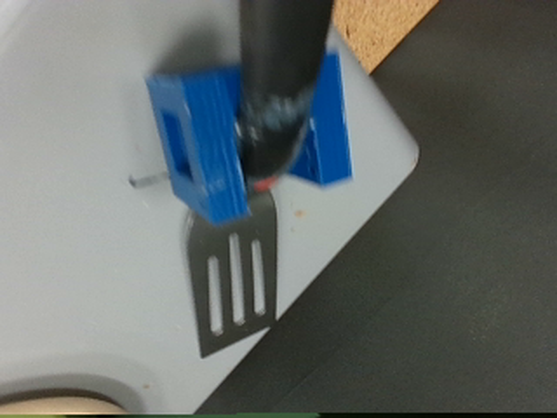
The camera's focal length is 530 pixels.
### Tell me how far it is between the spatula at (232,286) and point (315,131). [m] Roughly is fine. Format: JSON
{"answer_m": 0.11}

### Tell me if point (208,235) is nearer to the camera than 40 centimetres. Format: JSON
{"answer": true}

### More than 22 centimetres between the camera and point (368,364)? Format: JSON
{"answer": true}

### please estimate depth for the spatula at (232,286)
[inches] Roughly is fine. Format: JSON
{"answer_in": 10}

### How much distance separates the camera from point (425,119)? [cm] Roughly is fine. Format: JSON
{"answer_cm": 48}

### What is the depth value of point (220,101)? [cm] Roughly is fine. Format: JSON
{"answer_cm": 15}

